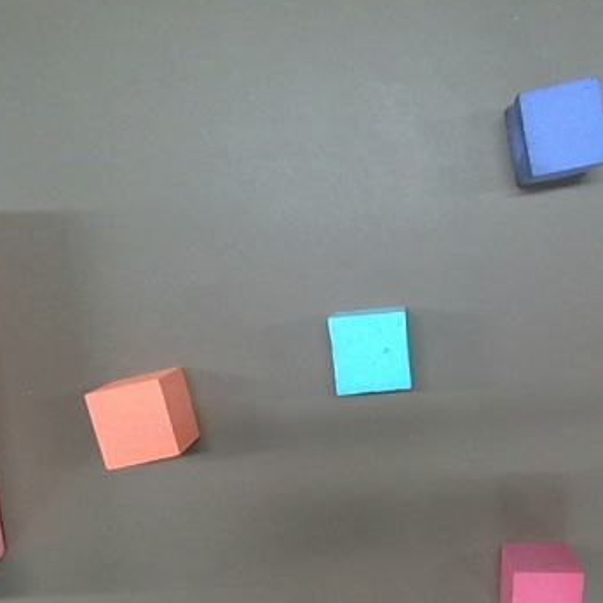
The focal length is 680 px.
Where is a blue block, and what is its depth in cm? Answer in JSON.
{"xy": [370, 347], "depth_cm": 51.0}
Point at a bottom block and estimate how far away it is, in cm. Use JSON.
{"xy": [541, 574], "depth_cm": 55.1}
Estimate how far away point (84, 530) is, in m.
0.60
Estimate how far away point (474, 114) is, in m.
0.53
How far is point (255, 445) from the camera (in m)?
0.58
